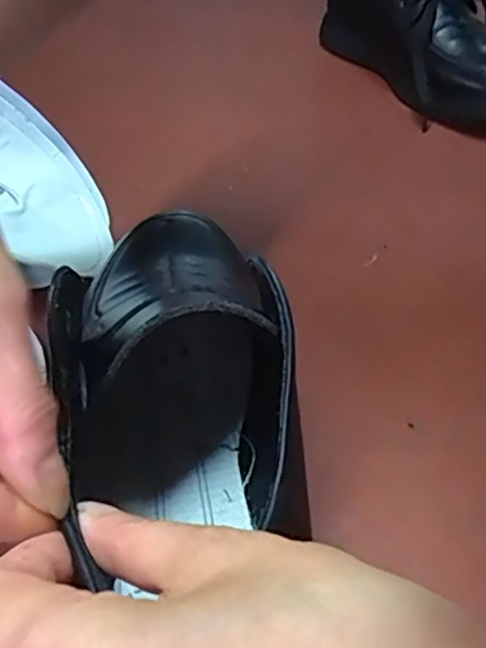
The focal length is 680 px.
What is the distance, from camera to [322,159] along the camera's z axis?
516mm

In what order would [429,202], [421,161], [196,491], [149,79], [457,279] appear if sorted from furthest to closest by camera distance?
[149,79]
[421,161]
[429,202]
[457,279]
[196,491]

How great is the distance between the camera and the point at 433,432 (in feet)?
1.02

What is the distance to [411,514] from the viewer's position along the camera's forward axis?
27.9 cm

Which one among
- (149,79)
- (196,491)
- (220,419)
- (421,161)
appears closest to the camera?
(196,491)

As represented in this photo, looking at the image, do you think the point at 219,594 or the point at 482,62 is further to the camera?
the point at 482,62

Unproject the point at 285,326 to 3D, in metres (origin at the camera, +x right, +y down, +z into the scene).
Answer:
(0.013, 0.001, 0.213)

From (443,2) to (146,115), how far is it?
15.62 inches

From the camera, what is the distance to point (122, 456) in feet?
0.90

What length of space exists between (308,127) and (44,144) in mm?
219

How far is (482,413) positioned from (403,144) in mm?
292

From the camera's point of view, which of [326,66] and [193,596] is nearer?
[193,596]

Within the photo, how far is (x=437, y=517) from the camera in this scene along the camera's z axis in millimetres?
277

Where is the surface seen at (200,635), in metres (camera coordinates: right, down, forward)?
(-0.008, 0.055, 0.119)

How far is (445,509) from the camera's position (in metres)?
0.28

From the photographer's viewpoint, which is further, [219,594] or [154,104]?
[154,104]

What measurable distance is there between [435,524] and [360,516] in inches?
1.19

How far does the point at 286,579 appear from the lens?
5.19 inches

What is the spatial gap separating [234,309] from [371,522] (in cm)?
12.2

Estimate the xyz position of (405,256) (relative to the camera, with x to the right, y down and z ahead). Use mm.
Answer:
(101, -42, 425)

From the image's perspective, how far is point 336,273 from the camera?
0.41 meters

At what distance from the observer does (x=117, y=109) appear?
797mm

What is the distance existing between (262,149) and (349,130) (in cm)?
7.3
